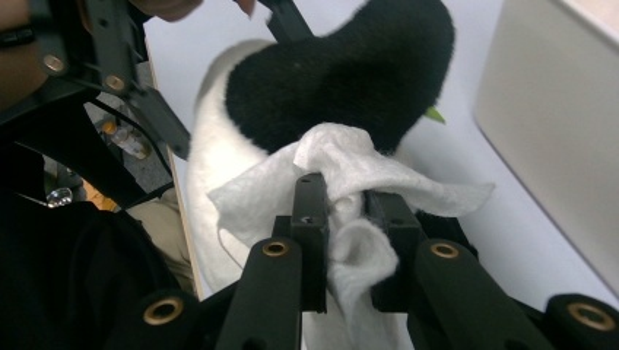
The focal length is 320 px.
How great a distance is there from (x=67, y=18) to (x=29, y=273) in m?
0.30

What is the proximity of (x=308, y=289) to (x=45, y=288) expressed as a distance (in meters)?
0.36

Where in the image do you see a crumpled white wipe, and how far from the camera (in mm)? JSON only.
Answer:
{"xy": [343, 156], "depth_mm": 105}

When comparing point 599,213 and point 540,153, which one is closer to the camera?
point 599,213

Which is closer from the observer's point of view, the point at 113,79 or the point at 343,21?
the point at 113,79

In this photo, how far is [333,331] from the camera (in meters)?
0.08

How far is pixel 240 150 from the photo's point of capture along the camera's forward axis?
15.0 cm

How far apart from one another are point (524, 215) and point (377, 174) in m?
0.22

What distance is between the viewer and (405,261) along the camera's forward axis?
7.6 centimetres

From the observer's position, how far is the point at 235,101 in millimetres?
149

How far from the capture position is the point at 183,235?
411 millimetres

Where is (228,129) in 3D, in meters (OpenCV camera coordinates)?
(-0.039, -0.022, 0.153)

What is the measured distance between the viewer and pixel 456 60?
328 mm

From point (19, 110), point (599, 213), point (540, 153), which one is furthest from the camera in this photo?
point (19, 110)

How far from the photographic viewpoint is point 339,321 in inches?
3.20

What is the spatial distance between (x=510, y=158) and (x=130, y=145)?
1291mm

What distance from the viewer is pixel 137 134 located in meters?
1.33

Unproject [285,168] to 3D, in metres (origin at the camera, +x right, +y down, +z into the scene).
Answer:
(-0.009, -0.003, 0.120)
